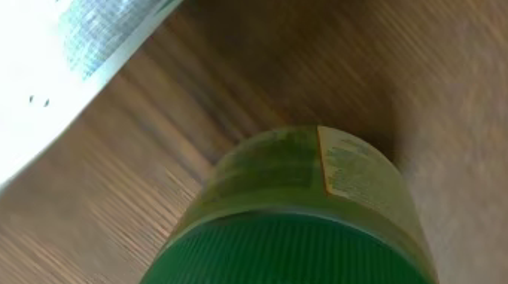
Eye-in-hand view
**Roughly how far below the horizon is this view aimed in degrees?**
74

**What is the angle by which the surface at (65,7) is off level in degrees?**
16

